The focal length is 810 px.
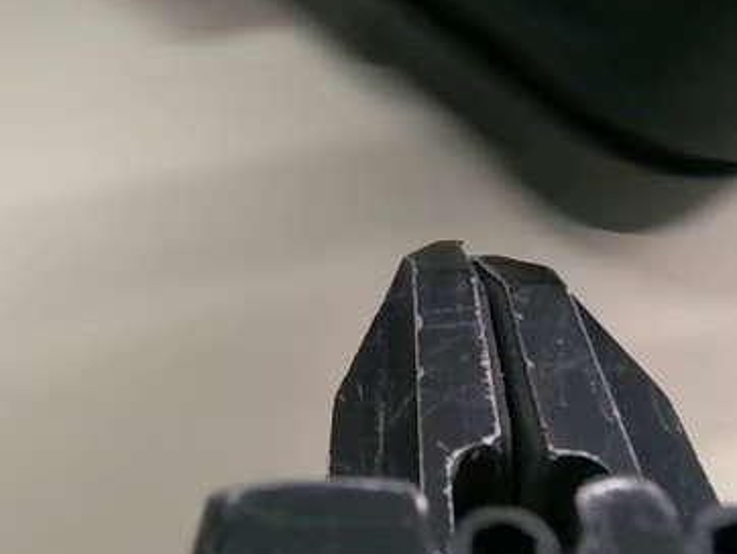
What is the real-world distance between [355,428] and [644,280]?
8.6cm

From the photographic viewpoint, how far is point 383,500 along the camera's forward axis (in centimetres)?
5.3

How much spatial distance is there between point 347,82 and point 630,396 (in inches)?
3.82

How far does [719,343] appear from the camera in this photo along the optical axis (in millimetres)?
135

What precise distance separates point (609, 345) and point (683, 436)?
0.44 inches

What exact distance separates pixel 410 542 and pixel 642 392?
29mm

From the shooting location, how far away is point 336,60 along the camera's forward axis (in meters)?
0.151

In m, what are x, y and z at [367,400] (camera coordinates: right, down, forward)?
(0.000, 0.011, 0.071)

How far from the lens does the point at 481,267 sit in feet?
0.289

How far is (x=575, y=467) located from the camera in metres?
0.062

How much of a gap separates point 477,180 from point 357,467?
0.087m

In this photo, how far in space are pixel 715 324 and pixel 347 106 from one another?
0.076 meters

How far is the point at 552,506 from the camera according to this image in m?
0.064

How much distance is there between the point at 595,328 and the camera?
7.6 centimetres

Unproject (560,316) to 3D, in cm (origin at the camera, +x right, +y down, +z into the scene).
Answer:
(1.8, 0.4, 7.6)

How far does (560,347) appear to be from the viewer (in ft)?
0.238

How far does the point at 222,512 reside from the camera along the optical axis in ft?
0.172

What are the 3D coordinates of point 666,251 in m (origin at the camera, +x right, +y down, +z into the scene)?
(0.054, -0.005, 0.142)
